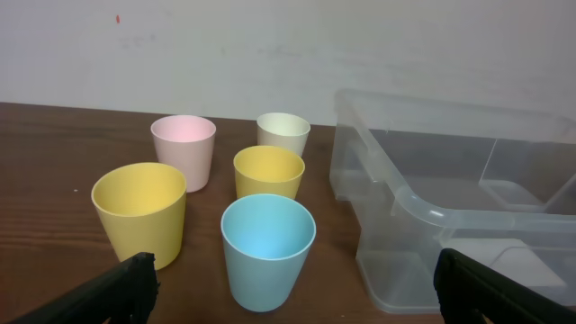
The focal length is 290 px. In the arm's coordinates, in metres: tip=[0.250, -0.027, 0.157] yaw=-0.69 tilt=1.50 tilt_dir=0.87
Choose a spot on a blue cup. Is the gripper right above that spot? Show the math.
Blue cup: at (268, 225)
Spot straight below the gripper: below the image
Error right in the image ≈ -0.001 m
Error up in the image ≈ 0.144 m
Image right, in the arm's axes = (cos(yaw), sin(yaw)) = (cos(-0.69), sin(-0.69)) = (0.771, -0.637)
Image up, in the arm's axes = (-sin(yaw), cos(yaw)) = (0.637, 0.771)
Move = error right · image right + error up · image up = -0.001 · (0.771, -0.637) + 0.144 · (0.637, 0.771) = (0.091, 0.112) m
Goal = tip + move = (0.250, -0.027) + (0.091, 0.112) = (0.341, 0.085) m
Length of the move = √(0.091² + 0.112²) = 0.144 m
Lined up (within 0.02 m)? 0.144 ≥ 0.02, so no
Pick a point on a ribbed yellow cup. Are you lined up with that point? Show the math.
Ribbed yellow cup: at (139, 193)
Spot straight below the gripper: below the image
Error right in the image ≈ -0.133 m
Error up in the image ≈ 0.170 m
Image right, in the arm's axes = (cos(yaw), sin(yaw)) = (cos(-0.69), sin(-0.69)) = (0.771, -0.637)
Image up, in the arm's axes = (-sin(yaw), cos(yaw)) = (0.637, 0.771)
Move = error right · image right + error up · image up = -0.133 · (0.771, -0.637) + 0.170 · (0.637, 0.771) = (0.006, 0.216) m
Goal = tip + move = (0.250, -0.027) + (0.006, 0.216) = (0.256, 0.189) m
Length of the move = √(0.006² + 0.216²) = 0.216 m
Lined up (within 0.02 m)? 0.216 ≥ 0.02, so no
